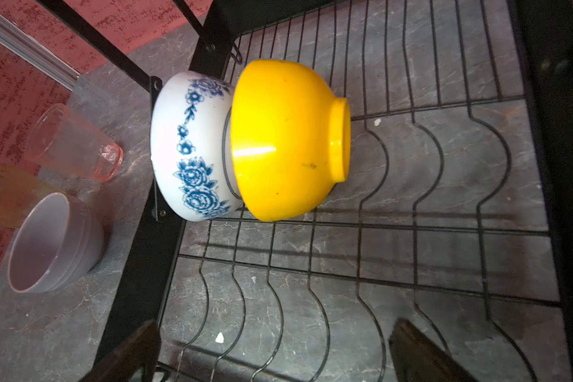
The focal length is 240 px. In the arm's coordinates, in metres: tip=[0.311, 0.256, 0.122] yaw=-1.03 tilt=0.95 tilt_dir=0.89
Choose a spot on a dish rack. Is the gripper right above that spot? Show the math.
Dish rack: at (464, 246)
Where the gripper would land: (324, 323)
Error right in the picture ≈ 0.099 m
Error up in the picture ≈ 0.047 m
Picture right, in the arm's axes = (cos(yaw), sin(yaw)) = (cos(-1.03), sin(-1.03)) = (0.515, -0.857)
Picture up, in the arm's axes = (-sin(yaw), cos(yaw)) = (0.857, 0.515)
Move = error right × picture right + error up × picture up = 0.099 × (0.515, -0.857) + 0.047 × (0.857, 0.515) = (0.091, -0.061) m
New position = tip + move = (0.311, 0.256) + (0.091, -0.061) = (0.402, 0.195) m
Length of the move = √(0.091² + (-0.061)²) = 0.110 m
Lined up (within 0.02 m)? 0.110 ≥ 0.02, so no
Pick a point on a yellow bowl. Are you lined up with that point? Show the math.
Yellow bowl: at (291, 120)
Where the gripper would land: (324, 323)
Error right in the picture ≈ 0.012 m (measured parallel to the ground, though from here the point appears left of the landing spot)
Error up in the picture ≈ 0.100 m
Picture right, in the arm's axes = (cos(yaw), sin(yaw)) = (cos(-1.03), sin(-1.03)) = (0.515, -0.857)
Picture up, in the arm's axes = (-sin(yaw), cos(yaw)) = (0.857, 0.515)
Move = error right × picture right + error up × picture up = 0.012 × (0.515, -0.857) + 0.100 × (0.857, 0.515) = (0.092, 0.041) m
New position = tip + move = (0.311, 0.256) + (0.092, 0.041) = (0.403, 0.297) m
Length of the move = √(0.092² + 0.041²) = 0.101 m
Lined up (within 0.02 m)? 0.101 ≥ 0.02, so no
